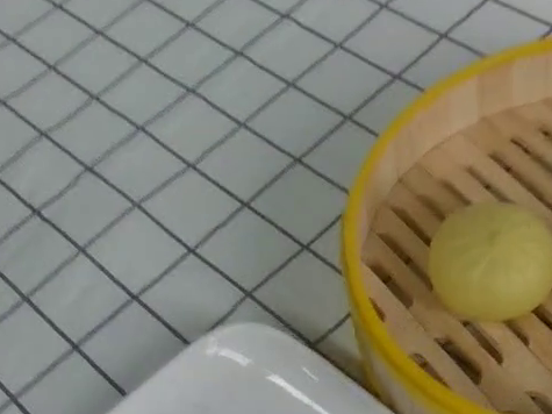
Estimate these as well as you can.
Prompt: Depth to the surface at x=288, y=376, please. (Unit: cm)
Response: Looks like 49.1cm.

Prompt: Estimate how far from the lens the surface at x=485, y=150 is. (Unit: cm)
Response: Close to 53.6cm.

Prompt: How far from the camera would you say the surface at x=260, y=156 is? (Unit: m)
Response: 0.603m.

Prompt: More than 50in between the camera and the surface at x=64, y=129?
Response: no

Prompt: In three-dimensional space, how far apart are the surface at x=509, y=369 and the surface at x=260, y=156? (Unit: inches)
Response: Roughly 8.3in.

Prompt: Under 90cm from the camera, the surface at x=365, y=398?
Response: yes

